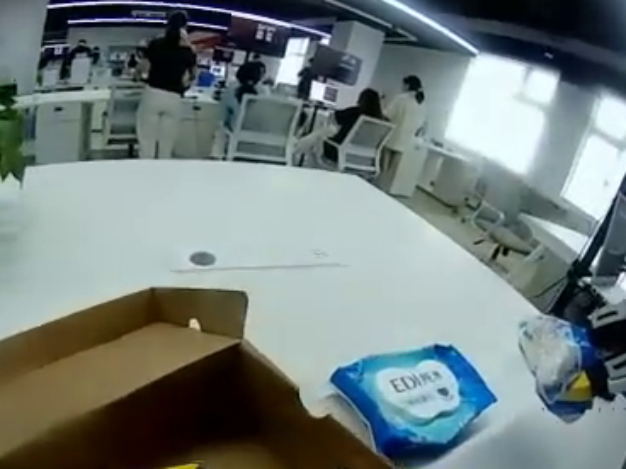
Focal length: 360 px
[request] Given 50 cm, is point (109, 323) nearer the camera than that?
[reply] yes
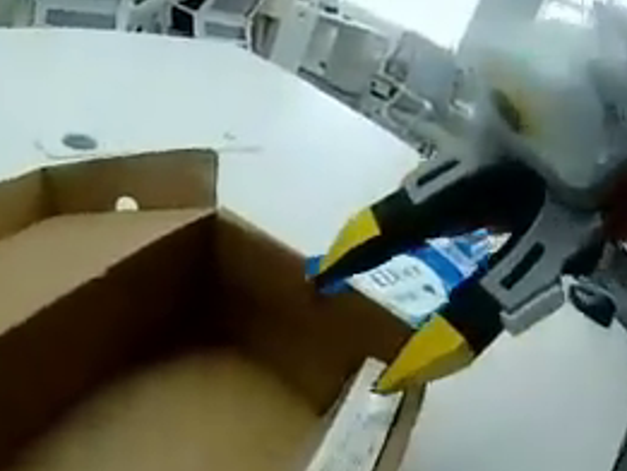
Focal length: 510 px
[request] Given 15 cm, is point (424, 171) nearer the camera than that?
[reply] no
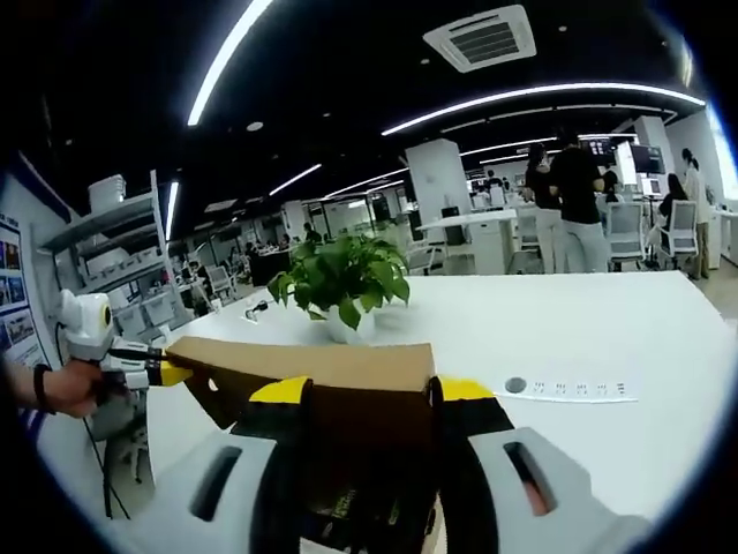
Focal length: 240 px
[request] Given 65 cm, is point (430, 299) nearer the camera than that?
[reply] no
